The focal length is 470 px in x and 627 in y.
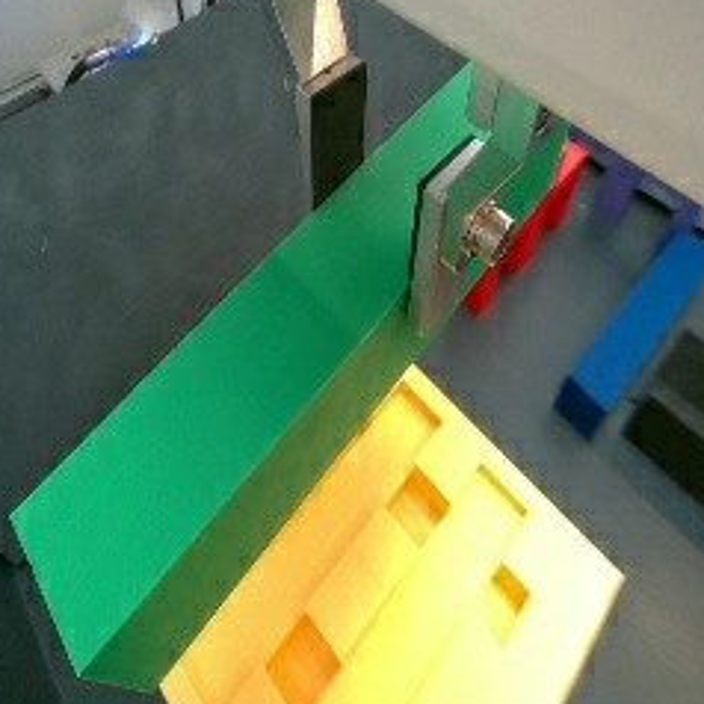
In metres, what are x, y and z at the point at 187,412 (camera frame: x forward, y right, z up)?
(0.116, -0.041, -0.011)

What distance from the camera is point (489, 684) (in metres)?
0.261

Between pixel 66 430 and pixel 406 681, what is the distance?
0.280 meters

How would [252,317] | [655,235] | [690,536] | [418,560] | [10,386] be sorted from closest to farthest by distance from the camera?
[252,317] → [418,560] → [10,386] → [690,536] → [655,235]

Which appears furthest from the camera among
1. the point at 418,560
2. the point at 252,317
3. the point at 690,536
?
the point at 690,536

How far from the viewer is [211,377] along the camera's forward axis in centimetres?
12.0

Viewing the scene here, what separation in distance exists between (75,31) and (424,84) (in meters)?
0.507

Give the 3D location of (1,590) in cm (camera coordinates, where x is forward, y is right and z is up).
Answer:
(31.7, -24.3, -12.4)

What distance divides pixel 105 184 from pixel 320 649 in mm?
301

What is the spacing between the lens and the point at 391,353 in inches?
5.57

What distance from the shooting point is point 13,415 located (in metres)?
0.330

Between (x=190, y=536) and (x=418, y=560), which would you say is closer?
(x=190, y=536)

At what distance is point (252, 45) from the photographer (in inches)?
16.24

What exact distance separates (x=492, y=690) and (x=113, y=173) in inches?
14.82

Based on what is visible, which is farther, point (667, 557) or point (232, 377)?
point (667, 557)

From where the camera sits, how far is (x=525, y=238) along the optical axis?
1.460 ft

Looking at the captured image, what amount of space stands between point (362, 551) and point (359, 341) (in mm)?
198

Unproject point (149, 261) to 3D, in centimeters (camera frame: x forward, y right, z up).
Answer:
(37.6, -16.6, 5.5)

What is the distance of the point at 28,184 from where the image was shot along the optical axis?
12.94 inches

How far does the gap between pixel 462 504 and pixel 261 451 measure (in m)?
0.236

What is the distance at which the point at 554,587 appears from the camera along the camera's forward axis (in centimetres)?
28.4

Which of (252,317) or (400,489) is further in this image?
(400,489)

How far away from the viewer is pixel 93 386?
1.174ft
